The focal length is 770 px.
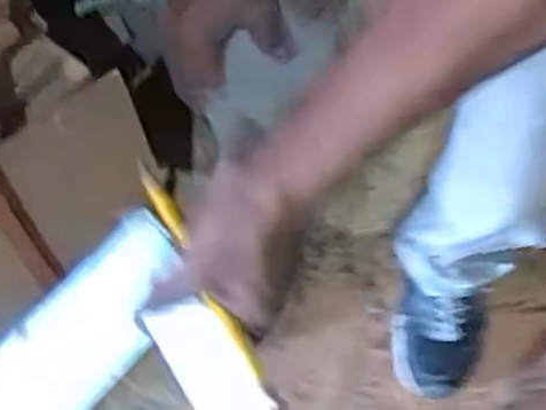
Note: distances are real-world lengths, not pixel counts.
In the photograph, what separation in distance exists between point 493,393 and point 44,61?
2.256 ft

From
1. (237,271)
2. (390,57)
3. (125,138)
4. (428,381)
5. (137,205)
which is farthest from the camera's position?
(428,381)

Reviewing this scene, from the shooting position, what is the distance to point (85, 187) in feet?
2.711

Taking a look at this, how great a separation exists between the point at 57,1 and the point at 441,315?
621 mm

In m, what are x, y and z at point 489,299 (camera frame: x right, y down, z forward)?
(0.295, 0.129, 1.039)

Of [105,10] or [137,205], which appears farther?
[105,10]

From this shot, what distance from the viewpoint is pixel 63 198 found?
81.9 centimetres

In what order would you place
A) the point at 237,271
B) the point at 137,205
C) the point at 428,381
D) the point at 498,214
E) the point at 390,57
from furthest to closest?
the point at 428,381
the point at 498,214
the point at 137,205
the point at 237,271
the point at 390,57

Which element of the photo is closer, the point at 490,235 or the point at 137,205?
the point at 137,205

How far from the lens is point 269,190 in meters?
0.409

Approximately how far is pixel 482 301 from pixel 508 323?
5.5 centimetres

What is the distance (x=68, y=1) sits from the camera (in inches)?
38.64

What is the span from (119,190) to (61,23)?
0.865ft

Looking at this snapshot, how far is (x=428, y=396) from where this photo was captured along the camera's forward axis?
96.4 centimetres

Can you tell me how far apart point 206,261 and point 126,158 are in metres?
0.447

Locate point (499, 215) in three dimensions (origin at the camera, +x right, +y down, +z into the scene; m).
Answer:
(0.207, 0.010, 0.697)

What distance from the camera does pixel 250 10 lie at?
23.25 inches

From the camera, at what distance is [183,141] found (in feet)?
3.361

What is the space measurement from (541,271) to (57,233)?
0.649 m

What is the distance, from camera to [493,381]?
99.7 cm

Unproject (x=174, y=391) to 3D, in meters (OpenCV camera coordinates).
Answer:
(-0.124, 0.235, 0.977)

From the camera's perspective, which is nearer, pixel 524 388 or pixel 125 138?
pixel 125 138

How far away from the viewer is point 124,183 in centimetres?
84.6
